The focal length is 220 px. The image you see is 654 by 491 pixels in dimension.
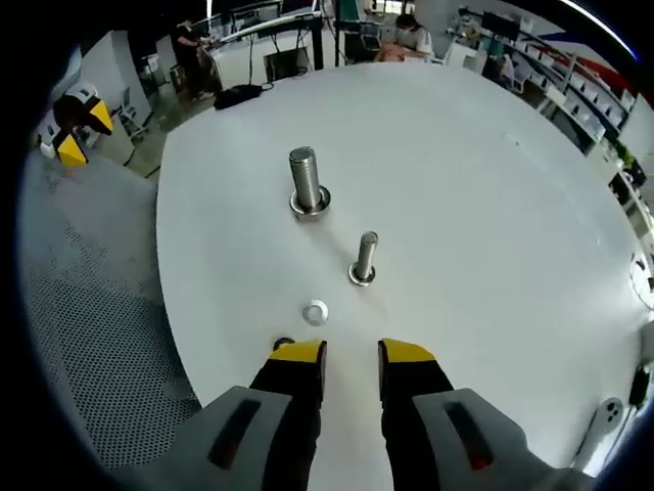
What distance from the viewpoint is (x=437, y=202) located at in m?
0.213

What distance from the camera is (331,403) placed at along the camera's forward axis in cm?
12.6

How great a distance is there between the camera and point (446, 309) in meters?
0.159

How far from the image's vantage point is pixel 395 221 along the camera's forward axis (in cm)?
20.0

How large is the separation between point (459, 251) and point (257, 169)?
0.244 m

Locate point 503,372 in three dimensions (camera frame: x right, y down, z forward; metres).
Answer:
(0.140, 0.111, 0.126)

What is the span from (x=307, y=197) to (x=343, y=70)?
52.2cm

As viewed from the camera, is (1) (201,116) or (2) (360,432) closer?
(2) (360,432)

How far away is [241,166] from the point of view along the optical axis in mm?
245

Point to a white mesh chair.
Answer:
(92, 307)

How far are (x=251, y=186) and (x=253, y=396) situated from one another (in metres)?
0.221

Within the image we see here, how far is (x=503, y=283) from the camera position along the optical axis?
0.547 ft

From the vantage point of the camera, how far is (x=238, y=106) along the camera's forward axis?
1.146 ft

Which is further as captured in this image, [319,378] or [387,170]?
[387,170]

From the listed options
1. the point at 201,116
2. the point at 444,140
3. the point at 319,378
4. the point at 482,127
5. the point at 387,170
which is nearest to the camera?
the point at 319,378

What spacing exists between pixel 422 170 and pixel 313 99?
0.852 feet

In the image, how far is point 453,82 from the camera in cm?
46.4

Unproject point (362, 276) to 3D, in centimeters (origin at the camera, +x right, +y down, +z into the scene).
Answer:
(1.4, 2.3, 16.3)
